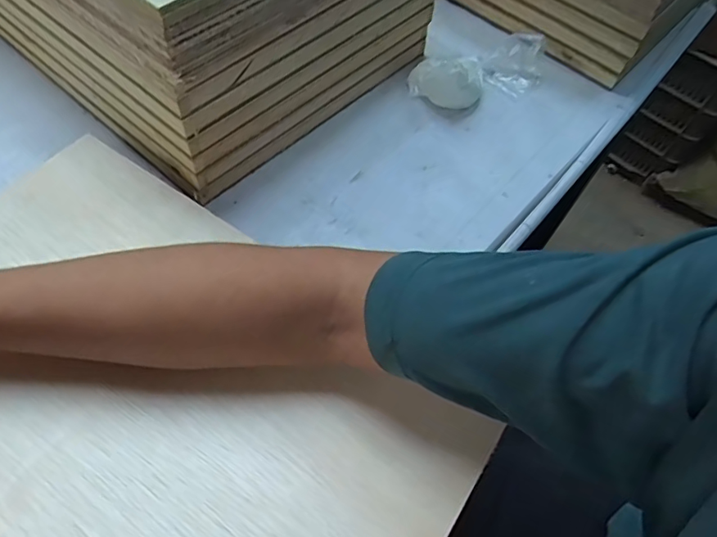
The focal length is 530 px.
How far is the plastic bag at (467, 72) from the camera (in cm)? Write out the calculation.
Opposite edges: (408, 88), (544, 50)
Physical size ~ 13.8 cm
Size in the image = sqrt((544 - 408)**2 + (88 - 50)**2) = 141 px
Depth = focal length * physical size / size in the image = 530 * 13.8 / 141 = 51.9 cm
